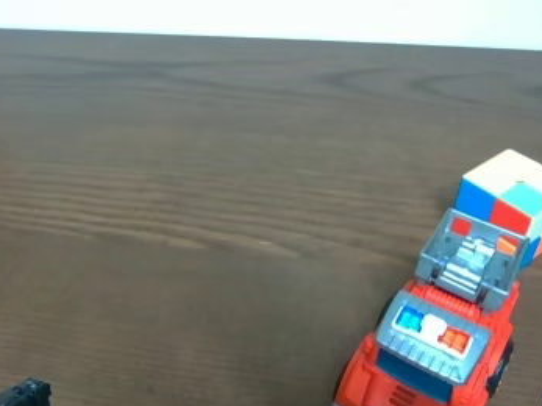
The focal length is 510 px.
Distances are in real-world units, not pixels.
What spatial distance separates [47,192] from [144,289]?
0.14m

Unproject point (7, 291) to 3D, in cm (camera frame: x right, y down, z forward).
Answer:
(-16.2, 5.4, 31.3)

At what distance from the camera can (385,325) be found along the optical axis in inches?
7.88

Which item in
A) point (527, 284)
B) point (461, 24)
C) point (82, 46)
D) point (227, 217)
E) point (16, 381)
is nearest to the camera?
point (16, 381)

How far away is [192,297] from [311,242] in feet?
0.28

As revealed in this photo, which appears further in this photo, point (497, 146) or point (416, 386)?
point (497, 146)

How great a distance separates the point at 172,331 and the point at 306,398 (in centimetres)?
8.6

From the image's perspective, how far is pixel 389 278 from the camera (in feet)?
1.01

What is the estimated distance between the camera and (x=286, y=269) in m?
0.32

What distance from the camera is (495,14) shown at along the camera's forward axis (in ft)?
1.80

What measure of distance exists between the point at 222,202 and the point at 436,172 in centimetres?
16.6

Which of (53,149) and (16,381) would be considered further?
(53,149)

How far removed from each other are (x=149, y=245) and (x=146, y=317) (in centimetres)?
6.1

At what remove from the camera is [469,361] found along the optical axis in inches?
7.33

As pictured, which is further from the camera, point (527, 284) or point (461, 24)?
point (461, 24)

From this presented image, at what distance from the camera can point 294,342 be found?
276mm

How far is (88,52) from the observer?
591mm

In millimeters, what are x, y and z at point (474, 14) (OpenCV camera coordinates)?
(221, -204, 554)

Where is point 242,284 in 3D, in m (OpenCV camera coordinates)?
(-0.017, 0.051, 0.310)

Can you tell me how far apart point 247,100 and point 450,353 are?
0.35 meters

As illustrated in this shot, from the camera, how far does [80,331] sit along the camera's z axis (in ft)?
0.94

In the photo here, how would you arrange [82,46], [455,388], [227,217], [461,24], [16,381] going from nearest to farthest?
[455,388]
[16,381]
[227,217]
[461,24]
[82,46]

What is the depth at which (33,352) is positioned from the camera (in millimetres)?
278
